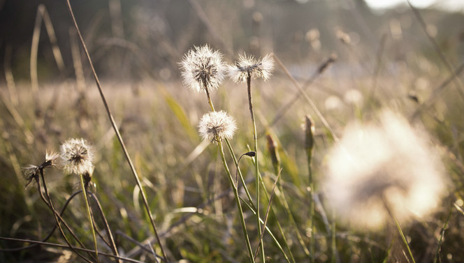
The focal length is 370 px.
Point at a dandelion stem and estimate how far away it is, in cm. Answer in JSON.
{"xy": [230, 150], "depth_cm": 20.0}
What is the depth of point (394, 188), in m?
0.215
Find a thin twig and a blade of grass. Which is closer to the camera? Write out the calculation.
Thin twig: pixel (267, 214), depth ≈ 21.4 cm
Blade of grass: pixel (307, 98), depth ≈ 29.7 cm
Comparison: 21.4 < 29.7
Answer: thin twig
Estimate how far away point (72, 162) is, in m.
0.220
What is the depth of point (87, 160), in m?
0.224
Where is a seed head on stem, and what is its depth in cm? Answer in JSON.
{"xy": [203, 69], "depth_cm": 20.9}
